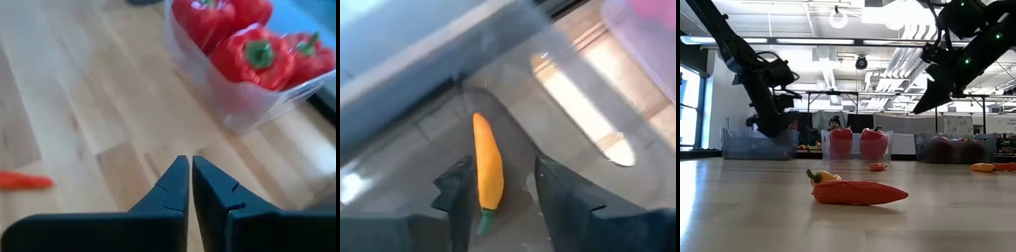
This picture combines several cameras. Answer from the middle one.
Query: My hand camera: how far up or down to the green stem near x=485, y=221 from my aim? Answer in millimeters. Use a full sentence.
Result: The up/down offset of the green stem near x=485, y=221 from the tool axis, in the tool frame, is 43 millimeters down.
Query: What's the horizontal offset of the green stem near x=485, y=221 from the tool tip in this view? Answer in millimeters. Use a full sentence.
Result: The side-to-side move that centers the gripper on the green stem near x=485, y=221 is 11 millimeters to the left.
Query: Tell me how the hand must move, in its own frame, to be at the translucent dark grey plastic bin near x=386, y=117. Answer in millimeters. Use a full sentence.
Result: Using the gripper's own axes, the move from the fingertips to the translucent dark grey plastic bin near x=386, y=117 is 72 millimeters to the left, 12 millimeters up and 37 millimeters forward.
